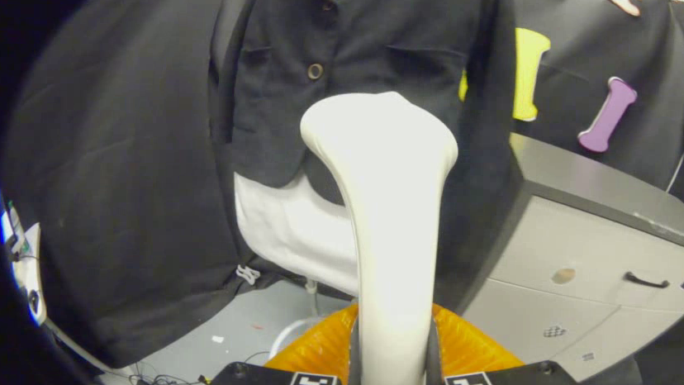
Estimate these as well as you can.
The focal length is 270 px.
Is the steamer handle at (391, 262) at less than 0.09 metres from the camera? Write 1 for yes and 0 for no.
0
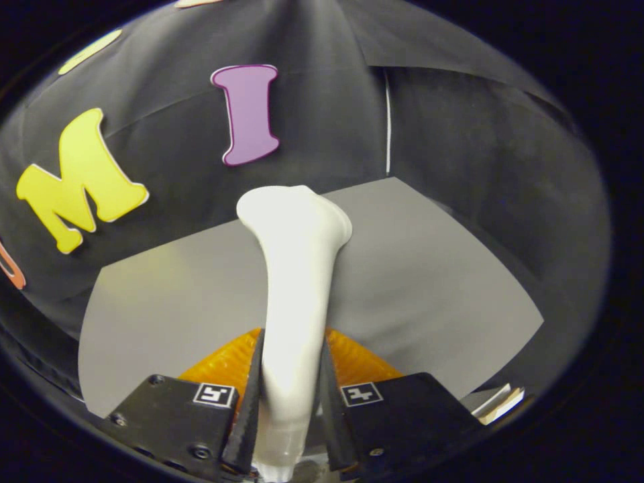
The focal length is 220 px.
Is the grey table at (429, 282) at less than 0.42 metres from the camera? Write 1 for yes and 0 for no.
1
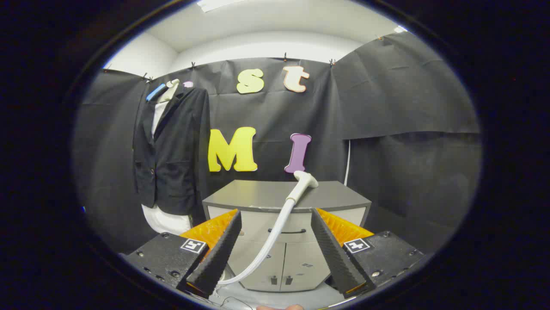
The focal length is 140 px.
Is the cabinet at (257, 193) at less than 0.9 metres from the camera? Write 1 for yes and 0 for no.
1
